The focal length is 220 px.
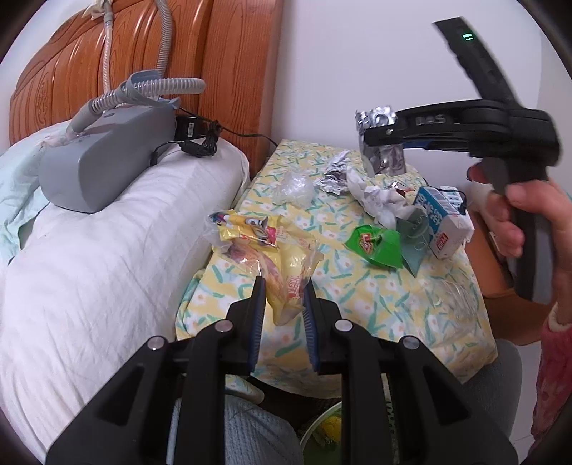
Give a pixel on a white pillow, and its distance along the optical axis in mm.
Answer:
(107,250), 161 mm

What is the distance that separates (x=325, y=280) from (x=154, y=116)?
35.0 cm

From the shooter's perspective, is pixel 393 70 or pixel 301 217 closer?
pixel 301 217

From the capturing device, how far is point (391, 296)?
22.1 centimetres

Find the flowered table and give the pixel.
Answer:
(375, 297)

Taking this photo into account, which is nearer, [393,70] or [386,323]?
[386,323]

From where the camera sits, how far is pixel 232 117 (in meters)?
0.40

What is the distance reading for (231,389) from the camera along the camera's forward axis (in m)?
0.22

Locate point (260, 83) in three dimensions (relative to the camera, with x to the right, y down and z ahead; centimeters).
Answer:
(-4.3, -29.1, 35.8)

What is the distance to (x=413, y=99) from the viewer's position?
0.44 metres

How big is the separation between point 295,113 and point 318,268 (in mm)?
457

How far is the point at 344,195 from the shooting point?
36.8 centimetres

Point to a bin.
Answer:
(321, 429)

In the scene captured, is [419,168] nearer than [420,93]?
No

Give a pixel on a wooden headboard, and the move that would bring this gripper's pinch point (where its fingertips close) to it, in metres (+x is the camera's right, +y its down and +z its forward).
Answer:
(222, 72), offset (-0.122, -0.362, 0.218)

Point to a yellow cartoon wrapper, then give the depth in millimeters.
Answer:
(247, 229), 133 millimeters

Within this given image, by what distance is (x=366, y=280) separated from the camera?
237 mm

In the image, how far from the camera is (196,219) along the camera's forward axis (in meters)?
0.25

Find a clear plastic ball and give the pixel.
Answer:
[292, 186]

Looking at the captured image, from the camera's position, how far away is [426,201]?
0.29 meters

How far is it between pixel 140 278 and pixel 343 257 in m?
0.22

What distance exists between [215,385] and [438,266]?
324 millimetres

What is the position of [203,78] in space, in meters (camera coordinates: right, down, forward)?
(-0.165, -0.323, 0.355)
